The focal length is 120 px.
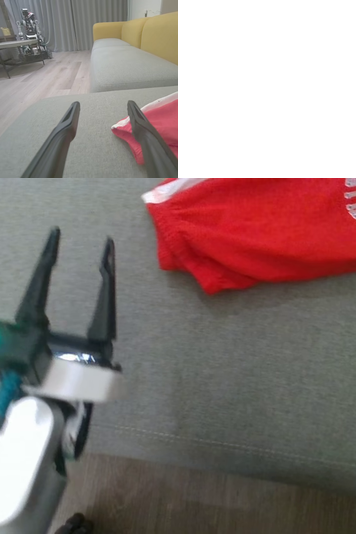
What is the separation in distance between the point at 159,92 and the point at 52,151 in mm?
400

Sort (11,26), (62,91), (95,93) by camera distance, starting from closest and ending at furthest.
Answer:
(95,93) < (62,91) < (11,26)

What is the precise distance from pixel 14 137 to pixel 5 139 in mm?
23

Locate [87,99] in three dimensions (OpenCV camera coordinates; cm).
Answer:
(-0.5, 3.3, 40.0)

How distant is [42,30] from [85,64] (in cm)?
234.5

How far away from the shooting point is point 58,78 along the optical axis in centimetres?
167.7

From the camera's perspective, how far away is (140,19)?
4.983ft

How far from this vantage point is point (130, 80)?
0.59 m

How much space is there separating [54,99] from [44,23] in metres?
3.81

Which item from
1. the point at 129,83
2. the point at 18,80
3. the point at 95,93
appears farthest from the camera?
the point at 18,80

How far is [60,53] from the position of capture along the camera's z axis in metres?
3.40

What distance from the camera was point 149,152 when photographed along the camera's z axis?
2.45 inches

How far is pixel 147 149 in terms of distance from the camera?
6.6cm

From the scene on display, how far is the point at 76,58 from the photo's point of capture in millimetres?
2595

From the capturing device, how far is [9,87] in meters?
1.55

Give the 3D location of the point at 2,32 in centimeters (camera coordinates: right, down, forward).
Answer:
(-196.5, -128.4, 284.8)

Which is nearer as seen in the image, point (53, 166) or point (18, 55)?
point (53, 166)

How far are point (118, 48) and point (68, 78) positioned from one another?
744 millimetres

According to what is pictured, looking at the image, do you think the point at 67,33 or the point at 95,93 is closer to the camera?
the point at 95,93

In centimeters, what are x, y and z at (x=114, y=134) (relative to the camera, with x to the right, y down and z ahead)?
(5.2, 9.5, 24.8)

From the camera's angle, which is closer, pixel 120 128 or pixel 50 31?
pixel 120 128

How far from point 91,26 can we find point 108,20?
0.53m

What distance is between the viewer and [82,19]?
3400 mm
